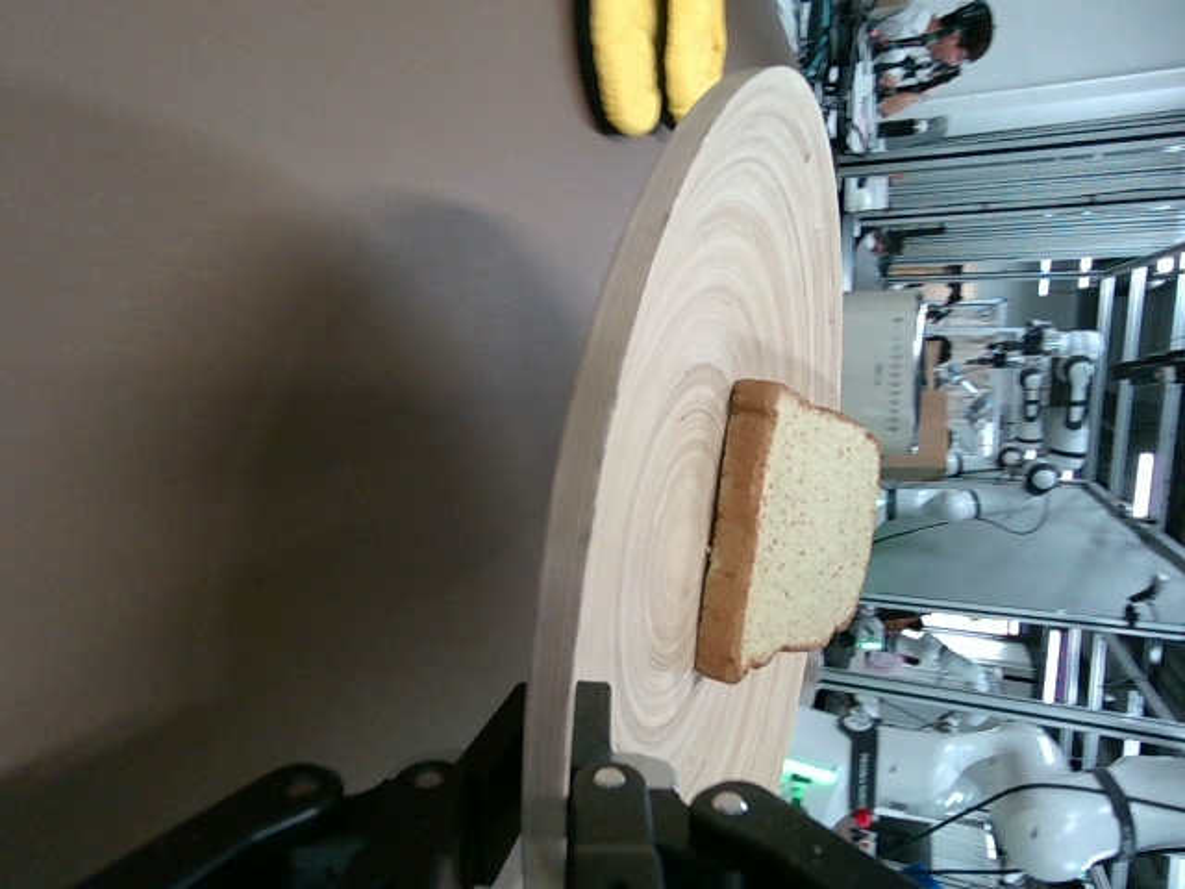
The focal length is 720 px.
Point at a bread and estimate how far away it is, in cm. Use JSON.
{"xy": [800, 467], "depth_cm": 25.2}
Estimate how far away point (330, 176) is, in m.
0.208
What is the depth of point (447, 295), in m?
0.264
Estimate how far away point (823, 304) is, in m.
0.307
